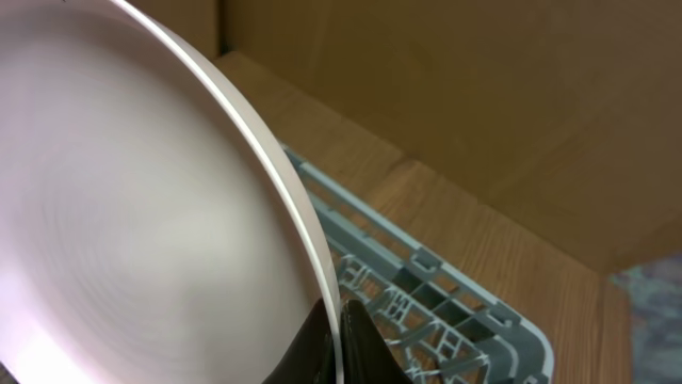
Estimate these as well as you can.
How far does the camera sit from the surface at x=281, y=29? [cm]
about 56.1 centimetres
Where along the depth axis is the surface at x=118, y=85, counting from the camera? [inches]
about 3.6 inches
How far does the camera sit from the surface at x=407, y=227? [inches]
about 19.9 inches
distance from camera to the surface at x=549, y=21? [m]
about 0.374 metres
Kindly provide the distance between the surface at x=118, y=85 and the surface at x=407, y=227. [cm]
about 45.2 centimetres
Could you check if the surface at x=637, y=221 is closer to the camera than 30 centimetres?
no
